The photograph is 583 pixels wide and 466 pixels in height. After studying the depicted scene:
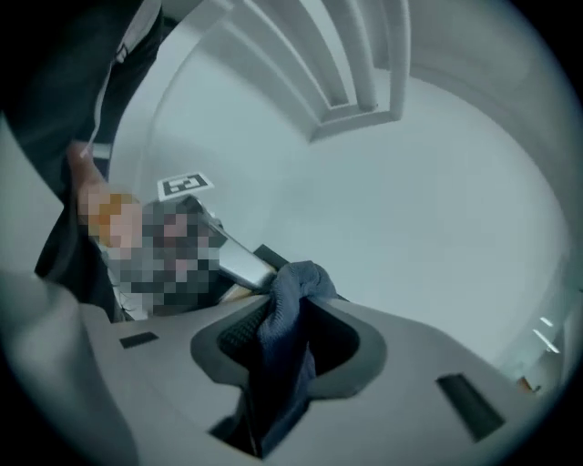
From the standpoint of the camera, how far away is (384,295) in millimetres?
677

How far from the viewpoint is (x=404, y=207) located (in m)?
0.637

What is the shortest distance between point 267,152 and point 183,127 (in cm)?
50.8

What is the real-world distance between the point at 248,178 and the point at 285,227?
43.7 cm

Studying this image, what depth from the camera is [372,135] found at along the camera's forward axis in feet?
2.339

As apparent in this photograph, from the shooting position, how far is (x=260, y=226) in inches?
46.13

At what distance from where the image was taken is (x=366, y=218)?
0.742 meters

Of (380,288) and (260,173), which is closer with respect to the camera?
(380,288)

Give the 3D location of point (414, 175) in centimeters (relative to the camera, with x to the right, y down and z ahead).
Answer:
(70.4, -31.8, 60.3)

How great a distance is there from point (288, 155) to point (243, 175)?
0.380 metres

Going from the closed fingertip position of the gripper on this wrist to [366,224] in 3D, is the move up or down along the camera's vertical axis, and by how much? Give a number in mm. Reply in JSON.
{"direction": "up", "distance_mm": 90}

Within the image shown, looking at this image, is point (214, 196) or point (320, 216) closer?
point (214, 196)

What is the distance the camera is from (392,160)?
2.173ft

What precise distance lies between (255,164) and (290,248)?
0.627 metres

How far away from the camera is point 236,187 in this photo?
2.625ft

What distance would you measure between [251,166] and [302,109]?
0.558 meters

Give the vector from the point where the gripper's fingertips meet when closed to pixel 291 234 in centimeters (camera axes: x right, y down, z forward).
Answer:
(0.8, -2.6, 89.9)

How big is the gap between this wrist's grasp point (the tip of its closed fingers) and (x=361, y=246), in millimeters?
773

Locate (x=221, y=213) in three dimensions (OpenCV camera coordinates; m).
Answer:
(-0.440, -0.110, 0.824)

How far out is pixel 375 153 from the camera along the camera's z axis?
709mm

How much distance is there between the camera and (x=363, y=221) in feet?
2.462

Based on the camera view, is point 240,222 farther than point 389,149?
Yes

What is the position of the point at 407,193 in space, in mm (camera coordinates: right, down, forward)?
(656, -210, 628)

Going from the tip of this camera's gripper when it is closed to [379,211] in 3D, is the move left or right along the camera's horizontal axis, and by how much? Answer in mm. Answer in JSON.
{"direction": "right", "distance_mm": 512}

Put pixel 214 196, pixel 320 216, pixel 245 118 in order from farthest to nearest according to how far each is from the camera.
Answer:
pixel 320 216
pixel 214 196
pixel 245 118

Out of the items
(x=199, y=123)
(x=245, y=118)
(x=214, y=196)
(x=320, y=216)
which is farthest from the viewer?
(x=320, y=216)

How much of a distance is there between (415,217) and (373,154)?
17.64 inches
